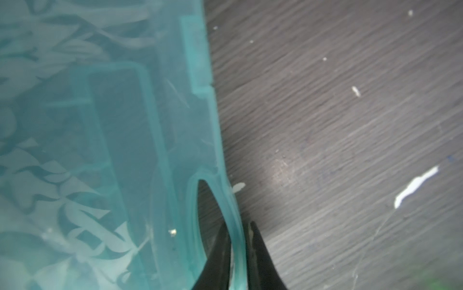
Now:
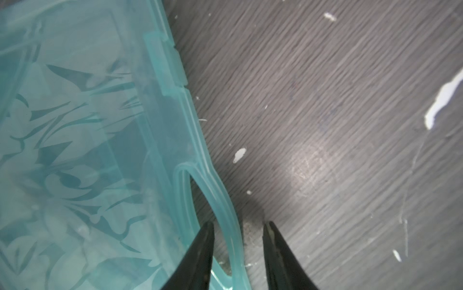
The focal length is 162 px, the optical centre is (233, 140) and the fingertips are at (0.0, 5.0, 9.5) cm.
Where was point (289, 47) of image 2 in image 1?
[314, 104]
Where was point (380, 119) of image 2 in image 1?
[365, 190]
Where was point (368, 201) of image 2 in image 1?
[334, 254]
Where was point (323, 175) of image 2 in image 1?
[307, 225]
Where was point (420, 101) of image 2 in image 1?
[397, 184]
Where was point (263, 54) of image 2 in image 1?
[290, 101]
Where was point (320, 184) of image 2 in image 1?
[302, 232]
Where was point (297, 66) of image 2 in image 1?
[316, 123]
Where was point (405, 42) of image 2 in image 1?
[401, 135]
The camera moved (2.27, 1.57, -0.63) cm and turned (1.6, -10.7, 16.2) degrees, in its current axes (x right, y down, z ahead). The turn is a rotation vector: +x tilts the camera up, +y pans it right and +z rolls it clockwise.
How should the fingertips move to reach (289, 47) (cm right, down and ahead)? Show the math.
Same point in image 1: (314, 104)
Lens distortion: small
Corrected for the turn = (314, 104) rotated by (-1.6, 10.7, -16.2) degrees = (340, 77)
Shift in x = 340 - 289 = 51 px
Pixels from centre = 340 - 233 = 107 px
Depth = (focal length · move right - pixels from centre · move ahead) / shift = (162 · 2.27 - 107 · (-0.63)) / 51 = (367.74 - (-67.41)) / 51 = 435.15 / 51 = 8.5 cm
Right of the camera ≈ 2.9 cm
Down from the camera ≈ -4.6 cm
Offset = (right, down, depth) - fingertips = (2.9, -4.6, 8.5) - (0.0, 5.0, 9.5) = (2.9, -9.6, -1.0) cm
Between the fingers? no
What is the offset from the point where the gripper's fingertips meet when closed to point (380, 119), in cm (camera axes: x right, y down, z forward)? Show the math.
Same point in image 1: (365, 190)
Lens distortion: small
Corrected for the turn = (365, 190) rotated by (-1.6, 10.7, -16.2) degrees = (439, 154)
Shift in x = 439 - 380 = 59 px
Pixels from centre = 439 - 233 = 206 px
Depth = (focal length · move right - pixels from centre · move ahead) / shift = (162 · 2.27 - 206 · (-0.63)) / 59 = (367.74 - (-129.78)) / 59 = 497.52 / 59 = 8.4 cm
Right of the camera = (x - centre x) · depth / focal length = (380 - 233) · 8.4 / 162 = 7.6 cm
Down from the camera = (y - centre y) · depth / focal length = (119 - 140) · 8.4 / 162 = -1.1 cm
Offset = (right, down, depth) - fingertips = (7.6, -1.1, 8.4) - (0.0, 5.0, 9.5) = (7.6, -6.1, -1.1) cm
Between the fingers? no
